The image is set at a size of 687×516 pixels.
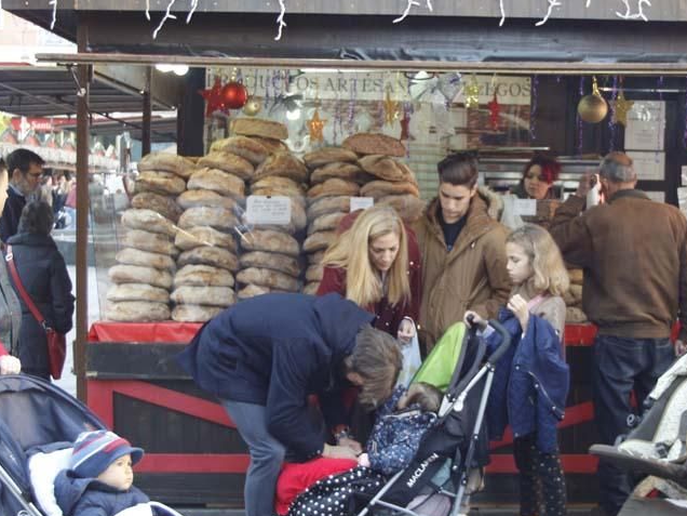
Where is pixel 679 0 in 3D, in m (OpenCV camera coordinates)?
(1.69, -1.30, 6.08)

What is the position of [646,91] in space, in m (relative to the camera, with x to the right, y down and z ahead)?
(2.12, -1.17, 8.46)

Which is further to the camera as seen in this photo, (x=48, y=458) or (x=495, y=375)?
(x=495, y=375)

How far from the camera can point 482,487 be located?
6224 mm

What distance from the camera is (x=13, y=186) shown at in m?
7.58

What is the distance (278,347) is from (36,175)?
313 centimetres

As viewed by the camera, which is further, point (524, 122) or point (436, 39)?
point (524, 122)

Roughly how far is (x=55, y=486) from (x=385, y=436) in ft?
5.53

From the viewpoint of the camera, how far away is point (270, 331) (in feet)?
17.1

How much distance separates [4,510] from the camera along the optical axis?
413 centimetres

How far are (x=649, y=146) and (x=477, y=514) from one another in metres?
3.31

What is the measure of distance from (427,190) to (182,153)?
222cm

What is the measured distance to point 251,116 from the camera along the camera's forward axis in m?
8.52

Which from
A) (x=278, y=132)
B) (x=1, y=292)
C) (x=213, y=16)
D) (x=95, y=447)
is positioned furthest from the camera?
(x=278, y=132)

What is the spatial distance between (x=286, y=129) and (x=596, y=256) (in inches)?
96.4

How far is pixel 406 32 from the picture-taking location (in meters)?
6.26

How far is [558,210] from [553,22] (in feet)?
3.75

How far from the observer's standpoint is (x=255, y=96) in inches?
338

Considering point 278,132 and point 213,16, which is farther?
point 278,132

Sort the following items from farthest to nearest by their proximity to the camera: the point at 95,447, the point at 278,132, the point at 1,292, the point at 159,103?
the point at 159,103 > the point at 278,132 > the point at 1,292 > the point at 95,447

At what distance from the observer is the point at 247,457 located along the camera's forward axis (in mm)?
6547

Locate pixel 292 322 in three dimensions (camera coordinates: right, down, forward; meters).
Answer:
(-0.22, 0.28, 5.19)

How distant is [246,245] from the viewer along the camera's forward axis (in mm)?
6819
